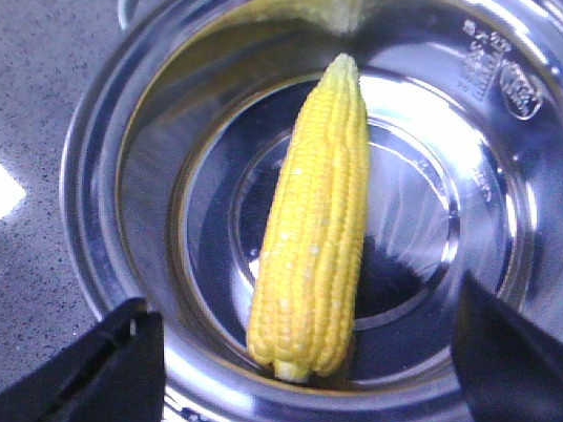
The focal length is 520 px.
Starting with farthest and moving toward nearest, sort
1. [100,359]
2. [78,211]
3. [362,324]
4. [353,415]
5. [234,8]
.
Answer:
[362,324] > [234,8] > [78,211] > [353,415] > [100,359]

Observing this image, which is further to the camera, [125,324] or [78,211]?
[78,211]

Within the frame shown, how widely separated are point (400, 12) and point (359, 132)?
66 millimetres

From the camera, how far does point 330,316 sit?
231mm

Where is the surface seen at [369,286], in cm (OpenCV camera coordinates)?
(5.1, 4.4, 30.1)

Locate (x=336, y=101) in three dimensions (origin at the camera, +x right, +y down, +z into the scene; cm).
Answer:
(3.0, -5.9, 27.7)

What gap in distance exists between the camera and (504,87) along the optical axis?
0.851 feet

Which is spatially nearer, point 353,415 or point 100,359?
point 100,359

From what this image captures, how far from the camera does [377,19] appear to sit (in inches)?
10.80

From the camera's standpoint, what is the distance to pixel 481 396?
10.2 cm

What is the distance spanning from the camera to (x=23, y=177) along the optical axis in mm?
385

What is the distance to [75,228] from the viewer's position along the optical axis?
0.709 ft

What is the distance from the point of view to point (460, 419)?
0.176m

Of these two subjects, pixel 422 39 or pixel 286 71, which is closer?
pixel 422 39

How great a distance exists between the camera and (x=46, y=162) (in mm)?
388

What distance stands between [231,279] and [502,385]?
217 millimetres

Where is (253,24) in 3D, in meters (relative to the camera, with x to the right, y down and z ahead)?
(-0.015, -0.099, 0.271)

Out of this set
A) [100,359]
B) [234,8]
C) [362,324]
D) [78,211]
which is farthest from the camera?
[362,324]

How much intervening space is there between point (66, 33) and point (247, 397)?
1.192 feet

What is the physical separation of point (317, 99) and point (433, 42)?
0.069m

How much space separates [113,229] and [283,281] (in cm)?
7.7

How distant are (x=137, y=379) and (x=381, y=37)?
0.780 feet

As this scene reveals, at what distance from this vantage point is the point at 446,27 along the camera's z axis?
262 millimetres
